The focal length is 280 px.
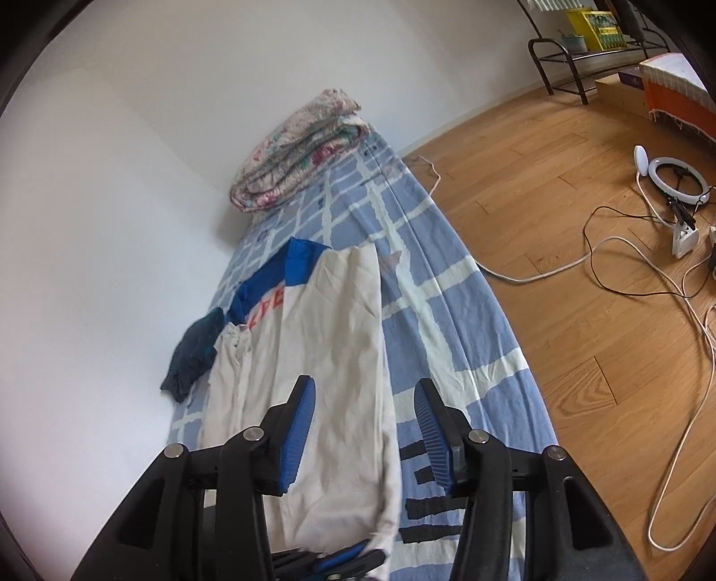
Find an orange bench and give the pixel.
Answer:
(675, 94)

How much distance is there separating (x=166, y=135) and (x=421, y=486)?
2187 mm

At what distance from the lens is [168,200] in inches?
46.87

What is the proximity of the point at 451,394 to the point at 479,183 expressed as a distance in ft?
3.20

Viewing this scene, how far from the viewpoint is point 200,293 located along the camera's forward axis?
1171 millimetres

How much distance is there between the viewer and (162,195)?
45.85 inches

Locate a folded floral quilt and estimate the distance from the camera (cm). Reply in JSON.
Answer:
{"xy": [299, 151], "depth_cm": 108.6}

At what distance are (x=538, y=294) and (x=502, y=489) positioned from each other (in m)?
0.65

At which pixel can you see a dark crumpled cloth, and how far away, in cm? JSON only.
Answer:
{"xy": [193, 357], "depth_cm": 68.5}

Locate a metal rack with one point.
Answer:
(586,48)

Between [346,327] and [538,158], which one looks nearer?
[346,327]

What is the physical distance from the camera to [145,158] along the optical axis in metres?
1.10

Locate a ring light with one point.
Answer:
(675, 174)

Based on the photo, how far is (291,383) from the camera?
1.332ft

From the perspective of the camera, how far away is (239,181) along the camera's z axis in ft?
3.66

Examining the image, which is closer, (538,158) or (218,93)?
(538,158)

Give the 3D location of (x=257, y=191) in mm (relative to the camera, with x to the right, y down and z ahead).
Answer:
(-489, -569, 1182)

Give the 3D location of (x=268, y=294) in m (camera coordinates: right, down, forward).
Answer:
(-0.228, -0.037, 0.669)

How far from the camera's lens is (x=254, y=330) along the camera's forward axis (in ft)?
2.00

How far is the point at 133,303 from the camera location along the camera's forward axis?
82.3 centimetres

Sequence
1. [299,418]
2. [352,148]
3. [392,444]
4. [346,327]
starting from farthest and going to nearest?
[352,148]
[346,327]
[392,444]
[299,418]

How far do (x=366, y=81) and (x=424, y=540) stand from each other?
189.0 cm
